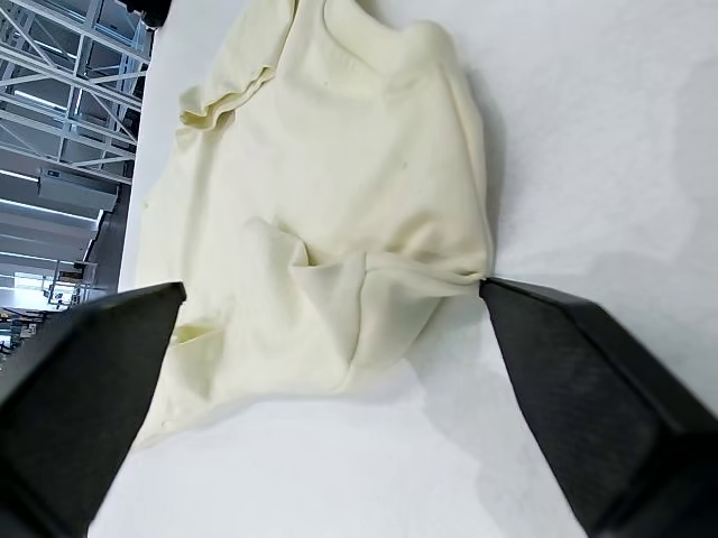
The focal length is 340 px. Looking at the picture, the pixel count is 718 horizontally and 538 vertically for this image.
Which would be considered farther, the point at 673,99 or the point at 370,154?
the point at 370,154

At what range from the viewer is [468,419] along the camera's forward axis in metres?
0.103

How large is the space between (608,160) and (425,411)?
0.089 m

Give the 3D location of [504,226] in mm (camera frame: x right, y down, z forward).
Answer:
(44, -18, 104)

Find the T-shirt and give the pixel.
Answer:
[325, 181]

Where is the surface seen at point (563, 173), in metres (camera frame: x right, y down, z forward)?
(0.056, -0.031, 0.093)

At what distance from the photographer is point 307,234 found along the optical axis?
153mm

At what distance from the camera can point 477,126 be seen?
0.321ft

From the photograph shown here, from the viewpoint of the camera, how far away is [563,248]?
9.1 centimetres

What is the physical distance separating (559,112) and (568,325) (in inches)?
2.71

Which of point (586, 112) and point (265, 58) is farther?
point (265, 58)

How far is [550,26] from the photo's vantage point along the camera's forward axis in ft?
0.331

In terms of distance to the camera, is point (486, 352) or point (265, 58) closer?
point (486, 352)

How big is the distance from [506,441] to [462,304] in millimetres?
40

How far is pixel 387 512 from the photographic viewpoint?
0.116 m

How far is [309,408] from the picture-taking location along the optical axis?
0.160 meters

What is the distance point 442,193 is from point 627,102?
0.049 meters

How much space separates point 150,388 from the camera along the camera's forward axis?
0.083 m
